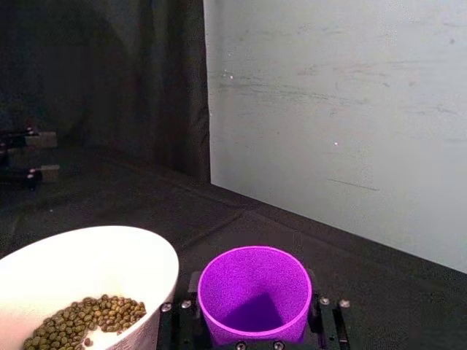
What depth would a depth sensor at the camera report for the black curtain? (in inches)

Around 31.9 inches.

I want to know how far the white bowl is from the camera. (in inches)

Depth: 8.6 inches.

